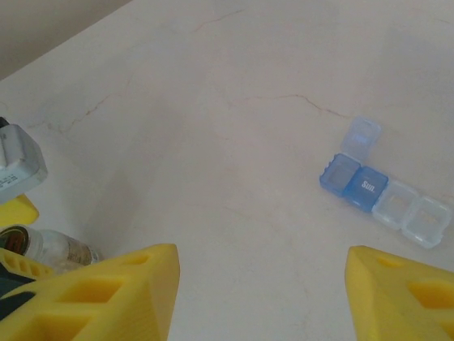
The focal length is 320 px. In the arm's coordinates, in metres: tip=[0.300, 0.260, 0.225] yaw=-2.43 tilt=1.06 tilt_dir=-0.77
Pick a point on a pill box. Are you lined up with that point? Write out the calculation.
Pill box: at (384, 195)
Where the gripper would land if lowered straight down: (298, 323)
Gap right in the picture ≈ 0.086 m
Gap up in the picture ≈ 0.101 m
Picture right, in the arm's axes = (cos(yaw), sin(yaw)) = (cos(-2.43), sin(-2.43)) = (-0.757, -0.653)
Picture up, in the arm's axes = (-sin(yaw), cos(yaw)) = (0.653, -0.757)
Move = gap right · picture right + gap up · picture up = 0.086 · (-0.757, -0.653) + 0.101 · (0.653, -0.757) = (0.001, -0.133) m
New position = tip + move = (0.300, 0.260) + (0.001, -0.133) = (0.301, 0.127) m
Length of the move = √(0.001² + (-0.133)²) = 0.133 m
Lined up (within 0.02 m)? 0.133 ≥ 0.02, so no
